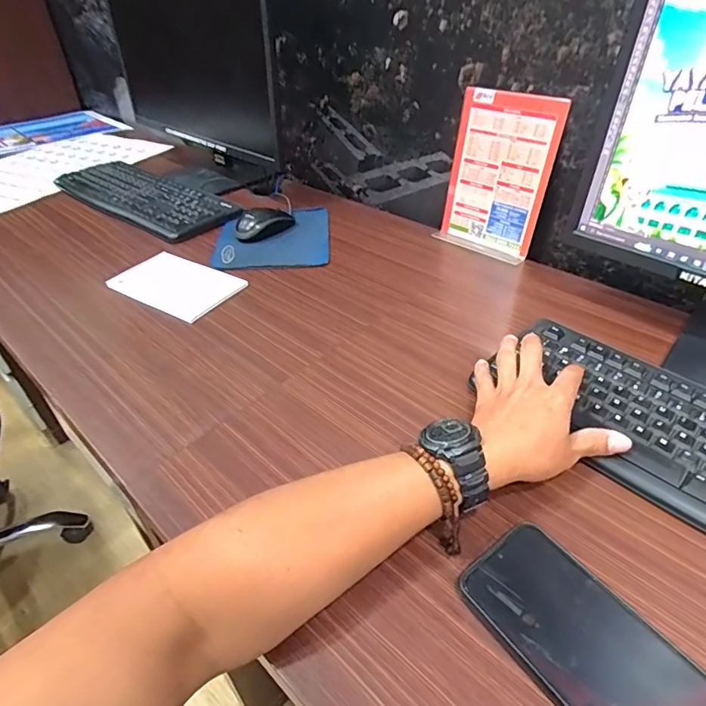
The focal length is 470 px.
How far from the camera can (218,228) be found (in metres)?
0.81

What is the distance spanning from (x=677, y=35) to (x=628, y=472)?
1.279ft

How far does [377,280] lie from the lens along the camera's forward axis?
2.224 ft

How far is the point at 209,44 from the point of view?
3.876 feet

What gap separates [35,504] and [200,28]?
1325 millimetres

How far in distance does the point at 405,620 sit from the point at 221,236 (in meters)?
0.64

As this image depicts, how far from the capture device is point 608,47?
535 millimetres

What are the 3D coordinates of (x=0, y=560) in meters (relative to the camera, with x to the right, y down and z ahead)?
(-0.876, 0.515, 1.156)

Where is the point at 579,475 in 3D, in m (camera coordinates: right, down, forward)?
(0.191, 0.104, 0.394)

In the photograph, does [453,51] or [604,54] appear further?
[453,51]

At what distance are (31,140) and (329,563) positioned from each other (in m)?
1.54

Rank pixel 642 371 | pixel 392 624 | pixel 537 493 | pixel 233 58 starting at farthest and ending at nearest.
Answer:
pixel 233 58
pixel 642 371
pixel 537 493
pixel 392 624

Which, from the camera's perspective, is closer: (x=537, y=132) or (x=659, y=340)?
(x=659, y=340)

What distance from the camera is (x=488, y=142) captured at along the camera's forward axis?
671 millimetres

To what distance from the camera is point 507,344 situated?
44.9 cm

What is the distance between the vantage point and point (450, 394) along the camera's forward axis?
0.52 m

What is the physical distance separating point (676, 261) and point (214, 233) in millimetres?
670

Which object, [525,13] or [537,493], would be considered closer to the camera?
[537,493]

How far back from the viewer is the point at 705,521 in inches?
13.90

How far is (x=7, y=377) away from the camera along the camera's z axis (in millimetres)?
1291

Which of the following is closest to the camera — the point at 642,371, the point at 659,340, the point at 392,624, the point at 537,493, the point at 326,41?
the point at 392,624

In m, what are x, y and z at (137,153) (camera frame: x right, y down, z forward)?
(-0.538, -0.497, 1.161)

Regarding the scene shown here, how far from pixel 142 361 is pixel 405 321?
30.5 centimetres
